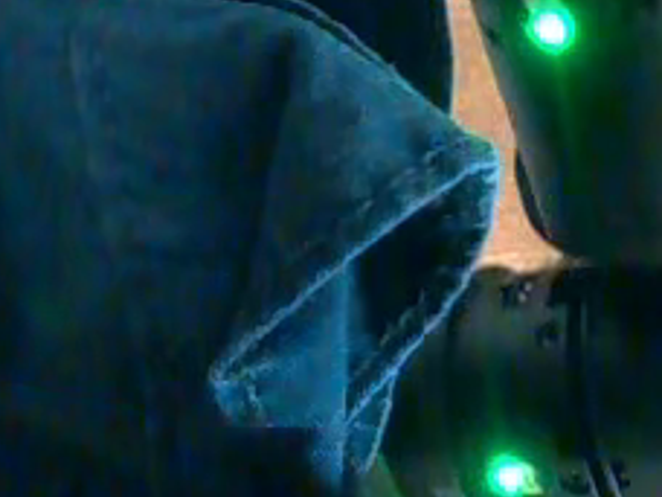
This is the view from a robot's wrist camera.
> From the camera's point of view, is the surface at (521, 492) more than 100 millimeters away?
yes
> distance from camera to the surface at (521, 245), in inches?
Roughly 15.8 inches from the viewpoint.
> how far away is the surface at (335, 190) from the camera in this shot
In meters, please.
Maybe 0.107 meters.
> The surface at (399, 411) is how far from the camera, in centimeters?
20.1 centimeters, roughly.
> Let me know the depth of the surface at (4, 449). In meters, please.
It's roughly 0.166 meters from the lens.
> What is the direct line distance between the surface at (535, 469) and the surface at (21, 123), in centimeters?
Just about 11.5 centimeters.
